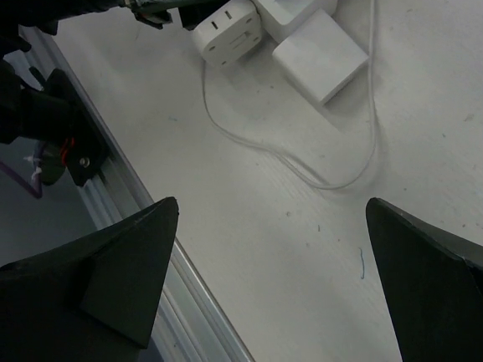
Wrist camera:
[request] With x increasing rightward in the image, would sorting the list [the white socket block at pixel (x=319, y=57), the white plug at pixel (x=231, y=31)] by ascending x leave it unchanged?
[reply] no
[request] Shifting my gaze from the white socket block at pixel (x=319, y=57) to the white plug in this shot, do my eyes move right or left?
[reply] left
